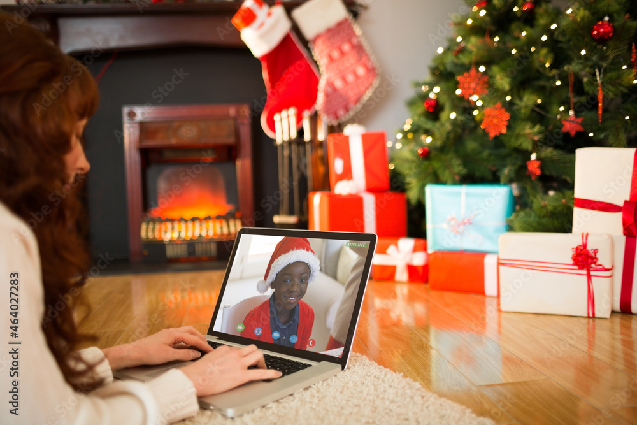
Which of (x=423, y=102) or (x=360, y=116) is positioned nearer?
(x=423, y=102)

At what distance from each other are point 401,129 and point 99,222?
6.42ft

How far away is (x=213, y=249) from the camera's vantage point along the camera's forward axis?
286 centimetres

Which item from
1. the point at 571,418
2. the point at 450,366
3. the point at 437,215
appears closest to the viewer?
the point at 571,418

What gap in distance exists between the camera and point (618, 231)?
1572mm

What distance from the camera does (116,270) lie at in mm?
2693

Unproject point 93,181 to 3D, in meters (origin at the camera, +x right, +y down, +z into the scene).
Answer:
(-1.40, -0.19, 3.01)

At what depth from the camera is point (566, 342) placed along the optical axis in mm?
1278

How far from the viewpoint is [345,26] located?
280 centimetres

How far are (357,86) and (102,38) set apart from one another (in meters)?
1.48

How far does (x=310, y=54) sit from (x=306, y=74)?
16 centimetres

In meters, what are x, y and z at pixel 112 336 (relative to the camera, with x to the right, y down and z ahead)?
(-0.61, 0.37, 1.44)

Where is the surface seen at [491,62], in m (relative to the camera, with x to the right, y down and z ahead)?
(0.76, -0.66, 2.11)

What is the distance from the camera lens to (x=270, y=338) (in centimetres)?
104

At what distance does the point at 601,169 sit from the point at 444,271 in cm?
68

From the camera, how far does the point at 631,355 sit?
1161mm

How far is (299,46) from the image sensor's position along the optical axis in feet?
9.26

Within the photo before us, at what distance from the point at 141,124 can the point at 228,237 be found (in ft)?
2.78

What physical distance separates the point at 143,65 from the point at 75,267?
2665 millimetres

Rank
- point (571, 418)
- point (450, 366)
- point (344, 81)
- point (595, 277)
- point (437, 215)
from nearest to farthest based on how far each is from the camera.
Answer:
point (571, 418)
point (450, 366)
point (595, 277)
point (437, 215)
point (344, 81)

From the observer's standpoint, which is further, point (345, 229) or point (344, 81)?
point (344, 81)

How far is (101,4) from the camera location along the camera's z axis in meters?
2.68

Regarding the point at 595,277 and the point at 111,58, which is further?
the point at 111,58
